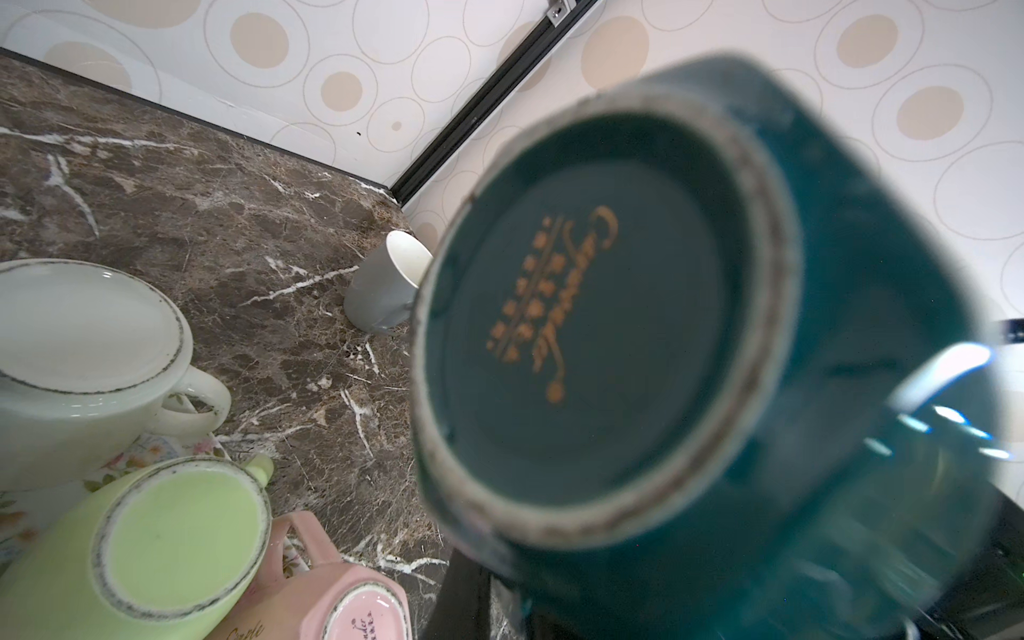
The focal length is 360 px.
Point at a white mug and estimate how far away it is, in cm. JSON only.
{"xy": [385, 281], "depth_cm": 37.8}
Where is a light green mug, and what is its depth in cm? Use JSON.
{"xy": [144, 565], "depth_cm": 12.9}
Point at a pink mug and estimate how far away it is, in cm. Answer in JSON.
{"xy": [336, 601], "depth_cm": 16.4}
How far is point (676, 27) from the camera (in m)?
0.536
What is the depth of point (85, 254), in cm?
25.4
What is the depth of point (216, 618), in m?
0.139
